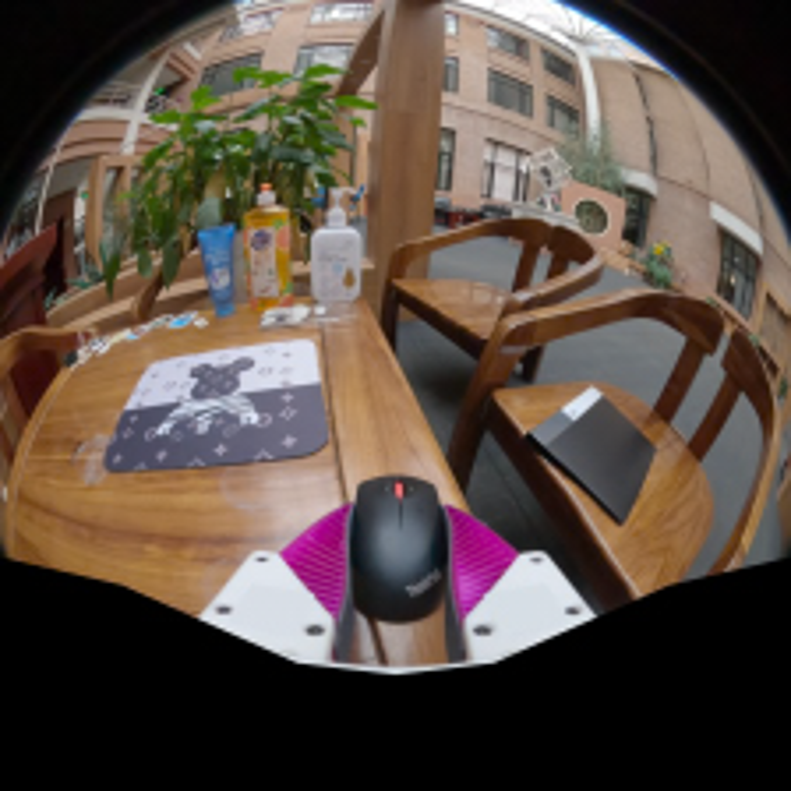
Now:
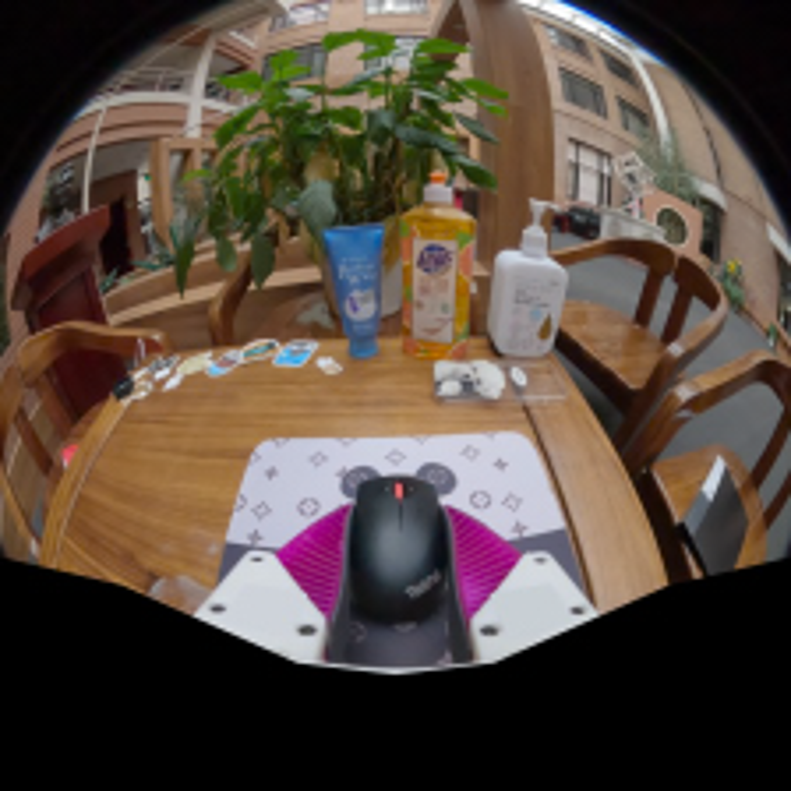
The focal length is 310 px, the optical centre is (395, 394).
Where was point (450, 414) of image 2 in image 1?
[265, 335]
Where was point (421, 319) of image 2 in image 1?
[257, 283]
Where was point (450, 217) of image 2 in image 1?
[273, 211]
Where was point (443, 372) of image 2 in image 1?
[268, 314]
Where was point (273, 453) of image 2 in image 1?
[157, 367]
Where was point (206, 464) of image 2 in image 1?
[120, 381]
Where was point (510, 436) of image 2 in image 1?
[301, 341]
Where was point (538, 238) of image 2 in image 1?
[338, 214]
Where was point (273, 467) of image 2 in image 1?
[156, 373]
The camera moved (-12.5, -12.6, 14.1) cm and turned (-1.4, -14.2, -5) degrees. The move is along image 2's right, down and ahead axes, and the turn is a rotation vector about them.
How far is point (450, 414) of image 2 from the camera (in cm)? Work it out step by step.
Match in image 1: (265, 335)
Lens distortion: too large to triangulate
Depth ≈ 29.9 cm
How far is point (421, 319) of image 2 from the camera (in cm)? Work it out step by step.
Match in image 1: (257, 283)
Lens distortion: too large to triangulate
Depth ≈ 34.6 cm
